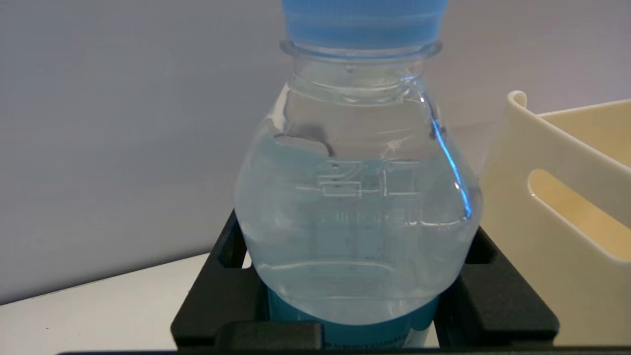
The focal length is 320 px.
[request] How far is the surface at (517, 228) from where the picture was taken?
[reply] approx. 13.7 cm
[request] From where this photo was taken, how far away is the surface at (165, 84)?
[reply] approx. 15.3 cm
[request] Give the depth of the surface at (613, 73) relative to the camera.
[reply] approx. 25.4 cm
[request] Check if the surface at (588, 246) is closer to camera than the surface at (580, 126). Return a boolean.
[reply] true
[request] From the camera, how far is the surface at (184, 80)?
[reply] approx. 15.5 cm
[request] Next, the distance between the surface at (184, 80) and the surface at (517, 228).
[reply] approx. 16.9 cm
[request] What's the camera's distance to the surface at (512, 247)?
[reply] approx. 14.1 cm
